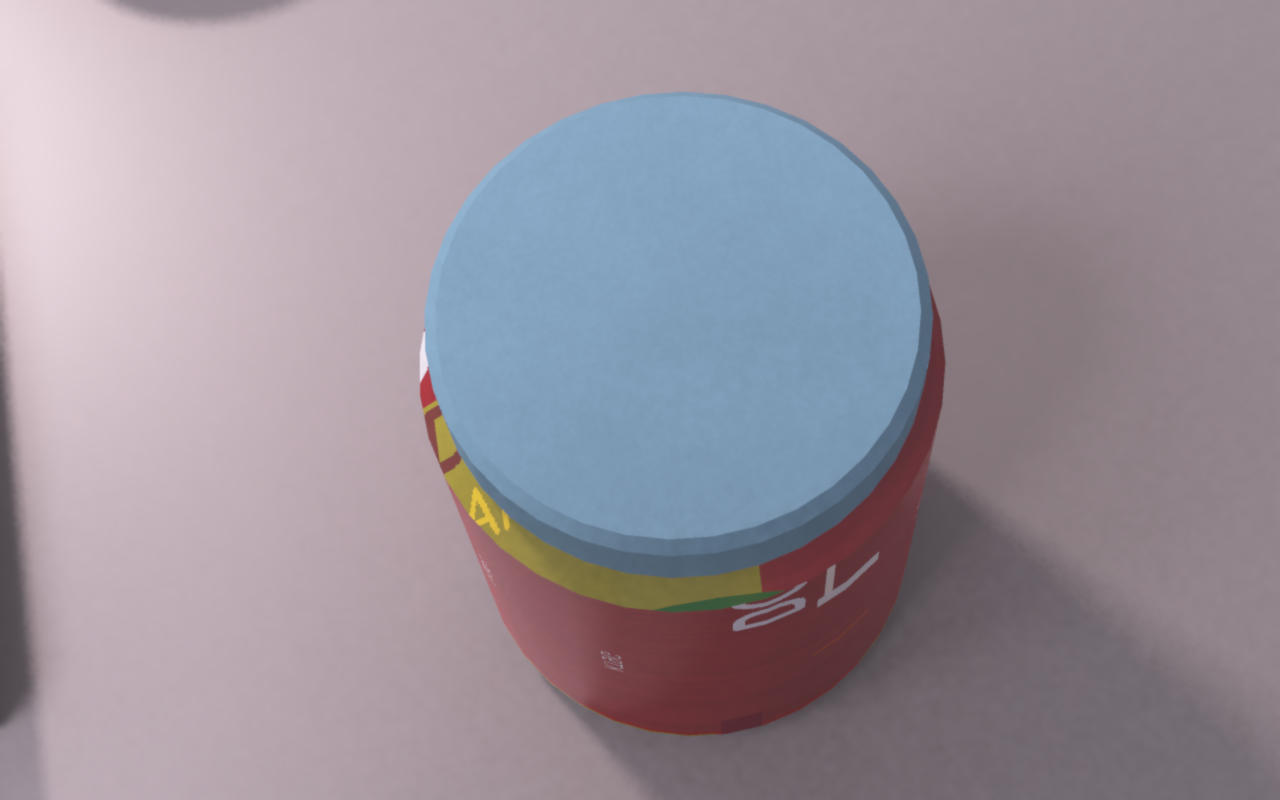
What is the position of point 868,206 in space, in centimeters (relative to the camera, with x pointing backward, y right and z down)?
(-32.7, 3.6, -3.1)

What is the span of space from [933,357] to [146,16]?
0.233 meters

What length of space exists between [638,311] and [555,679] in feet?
0.349

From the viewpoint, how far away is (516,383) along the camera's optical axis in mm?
319

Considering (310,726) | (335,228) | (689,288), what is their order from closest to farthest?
(689,288) → (310,726) → (335,228)

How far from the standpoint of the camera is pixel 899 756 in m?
0.408

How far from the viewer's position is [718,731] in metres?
0.403

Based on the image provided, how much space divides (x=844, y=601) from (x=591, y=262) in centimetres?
7.5

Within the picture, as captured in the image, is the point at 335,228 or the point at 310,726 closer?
the point at 310,726

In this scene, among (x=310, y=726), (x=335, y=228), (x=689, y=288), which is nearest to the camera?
(x=689, y=288)

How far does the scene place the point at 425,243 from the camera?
17.93 inches

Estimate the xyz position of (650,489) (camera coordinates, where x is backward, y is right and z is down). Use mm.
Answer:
(-311, 2, 13)

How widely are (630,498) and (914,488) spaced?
0.054m

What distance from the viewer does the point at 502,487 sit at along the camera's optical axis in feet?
1.031

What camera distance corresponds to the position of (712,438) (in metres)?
0.314

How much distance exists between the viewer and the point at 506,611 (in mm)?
385

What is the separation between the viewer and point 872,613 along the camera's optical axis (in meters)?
0.382

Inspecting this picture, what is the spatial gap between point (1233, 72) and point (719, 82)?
0.376 feet

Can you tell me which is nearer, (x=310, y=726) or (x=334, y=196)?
(x=310, y=726)

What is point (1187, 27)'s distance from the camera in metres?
0.466

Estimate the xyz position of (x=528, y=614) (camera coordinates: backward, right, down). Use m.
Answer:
(-0.363, -0.020, 0.038)

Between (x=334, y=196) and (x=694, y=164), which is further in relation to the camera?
(x=334, y=196)

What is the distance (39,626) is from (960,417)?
0.196 metres
